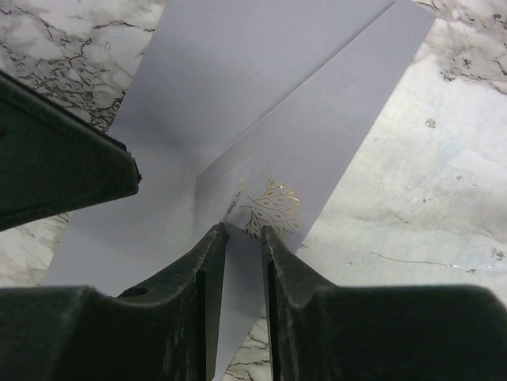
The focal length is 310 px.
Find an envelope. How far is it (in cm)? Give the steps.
Location: (252, 103)
Endpoints: (130, 87), (325, 199)
Span in pixels = √((325 − 130)² + (199 − 87)²) = 225 px
Real span ≈ 11.0 cm
Distance from the camera = focal length × real span ÷ span in pixels = 310 × 11.0 ÷ 225 = 15.2 cm
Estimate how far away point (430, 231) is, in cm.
14.5
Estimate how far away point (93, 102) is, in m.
0.155
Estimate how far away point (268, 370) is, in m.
0.162
